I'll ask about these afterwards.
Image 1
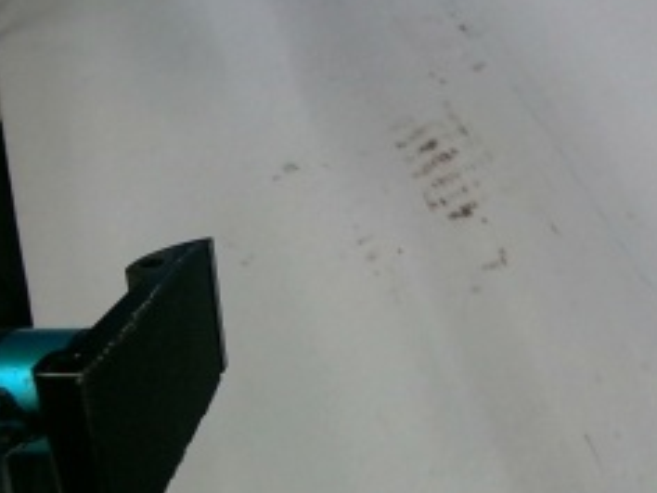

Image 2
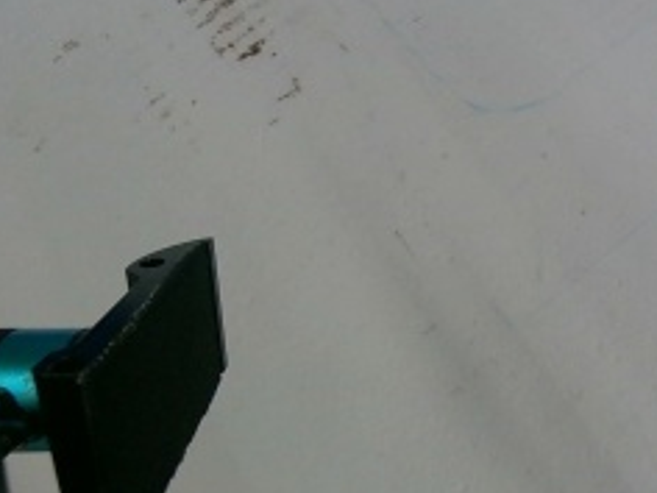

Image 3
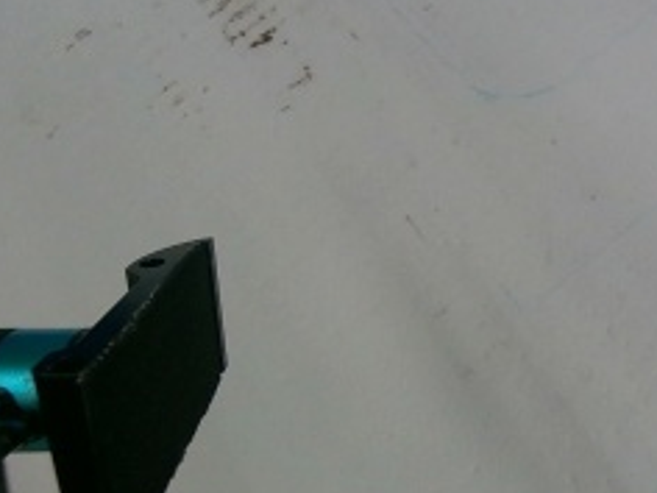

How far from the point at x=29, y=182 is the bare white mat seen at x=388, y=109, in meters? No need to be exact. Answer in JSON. {"result_m": 0.18}
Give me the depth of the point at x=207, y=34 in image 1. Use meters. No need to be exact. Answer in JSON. {"result_m": 0.41}
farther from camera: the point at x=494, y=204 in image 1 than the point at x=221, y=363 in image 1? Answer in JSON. {"result": true}
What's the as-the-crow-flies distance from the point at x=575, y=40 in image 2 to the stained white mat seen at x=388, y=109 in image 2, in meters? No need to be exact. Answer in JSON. {"result_m": 0.10}
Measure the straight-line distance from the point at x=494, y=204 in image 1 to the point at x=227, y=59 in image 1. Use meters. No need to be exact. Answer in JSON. {"result_m": 0.20}
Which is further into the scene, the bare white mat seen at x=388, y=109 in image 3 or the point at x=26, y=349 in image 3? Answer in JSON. {"result": "bare white mat seen at x=388, y=109 in image 3"}
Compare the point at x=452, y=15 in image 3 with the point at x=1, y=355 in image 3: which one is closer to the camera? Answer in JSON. {"result": "point at x=1, y=355 in image 3"}
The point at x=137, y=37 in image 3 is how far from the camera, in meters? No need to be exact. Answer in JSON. {"result_m": 0.33}
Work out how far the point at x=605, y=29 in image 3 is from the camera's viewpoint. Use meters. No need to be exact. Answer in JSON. {"result_m": 0.28}
